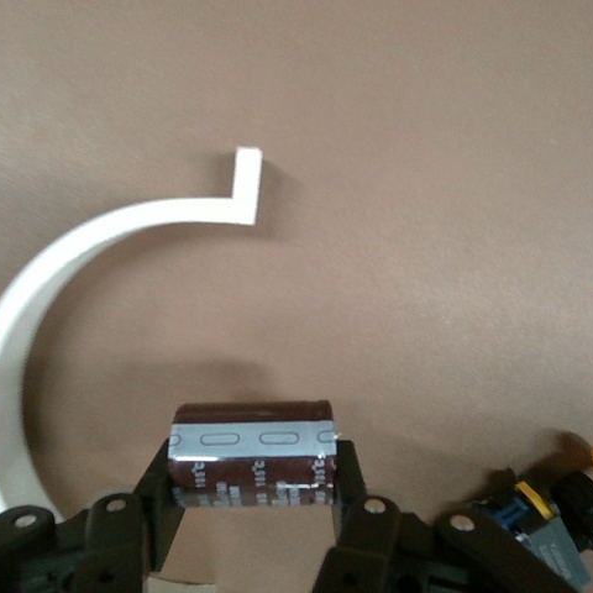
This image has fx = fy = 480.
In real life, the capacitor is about five centimetres long.
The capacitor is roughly three centimetres across.
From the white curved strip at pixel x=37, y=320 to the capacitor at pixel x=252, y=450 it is ten centimetres.
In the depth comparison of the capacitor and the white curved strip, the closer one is the capacitor.
